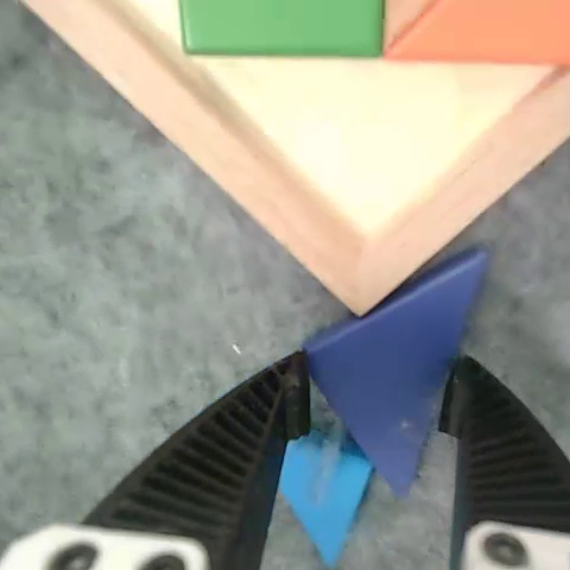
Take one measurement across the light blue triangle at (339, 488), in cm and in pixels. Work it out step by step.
Physical size ≈ 2.3 cm
Edge pixels: (296, 515), (371, 469)
Size in pixels = √((371 - 296)² + (515 - 469)²) = 88 px
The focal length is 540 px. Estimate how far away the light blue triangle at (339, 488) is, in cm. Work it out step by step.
Distance from the camera = focal length × physical size / size in pixels = 540 × 2.3 / 88 = 14.1 cm
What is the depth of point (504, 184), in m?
0.104
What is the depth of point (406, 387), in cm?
12.4
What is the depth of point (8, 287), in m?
0.122
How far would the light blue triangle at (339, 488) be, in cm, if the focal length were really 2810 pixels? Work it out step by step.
Distance from the camera = focal length × physical size / size in pixels = 2810 × 2.3 / 88 = 73.4 cm
